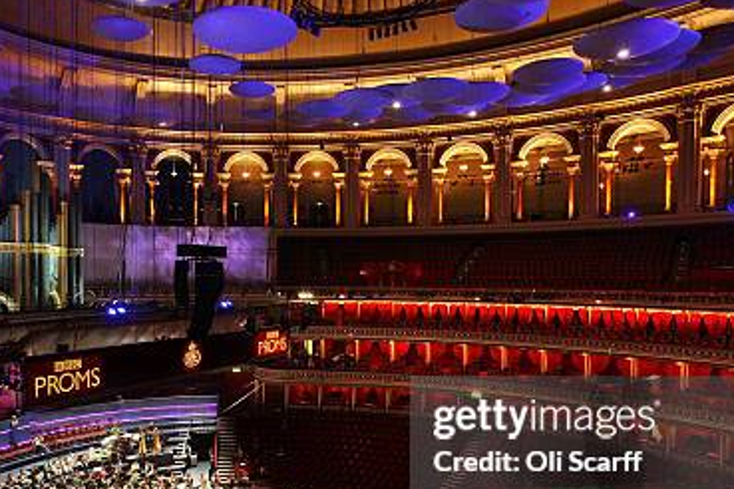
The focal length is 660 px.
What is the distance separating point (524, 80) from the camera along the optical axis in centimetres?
1738

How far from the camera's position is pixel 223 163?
121 feet

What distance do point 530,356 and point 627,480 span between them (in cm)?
810

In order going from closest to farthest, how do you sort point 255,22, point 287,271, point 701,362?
point 255,22
point 701,362
point 287,271

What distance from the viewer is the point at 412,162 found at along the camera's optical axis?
3750 cm

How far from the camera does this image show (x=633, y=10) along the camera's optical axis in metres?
27.6

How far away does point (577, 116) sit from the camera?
109 feet

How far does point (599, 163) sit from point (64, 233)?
82.2 feet

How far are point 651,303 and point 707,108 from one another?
8988 millimetres

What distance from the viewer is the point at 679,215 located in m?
30.1

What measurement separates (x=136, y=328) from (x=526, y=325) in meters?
18.0

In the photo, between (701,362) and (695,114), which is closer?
(701,362)

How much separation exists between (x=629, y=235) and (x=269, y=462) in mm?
19488

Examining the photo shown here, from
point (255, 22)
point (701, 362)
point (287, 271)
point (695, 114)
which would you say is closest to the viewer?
point (255, 22)

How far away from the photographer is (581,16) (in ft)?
96.6

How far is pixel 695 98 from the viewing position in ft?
99.4

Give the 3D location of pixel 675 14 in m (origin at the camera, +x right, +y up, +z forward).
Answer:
(11.89, 8.85, 27.97)

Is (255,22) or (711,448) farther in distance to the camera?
(711,448)

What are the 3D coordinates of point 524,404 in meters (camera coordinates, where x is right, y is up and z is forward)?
(6.95, -7.20, 29.78)

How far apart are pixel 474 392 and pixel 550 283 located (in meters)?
6.79

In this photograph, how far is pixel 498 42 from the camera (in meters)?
31.5

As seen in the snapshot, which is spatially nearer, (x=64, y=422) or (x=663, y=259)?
(x=64, y=422)

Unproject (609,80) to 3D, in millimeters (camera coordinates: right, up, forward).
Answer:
(6610, 4460, 19432)
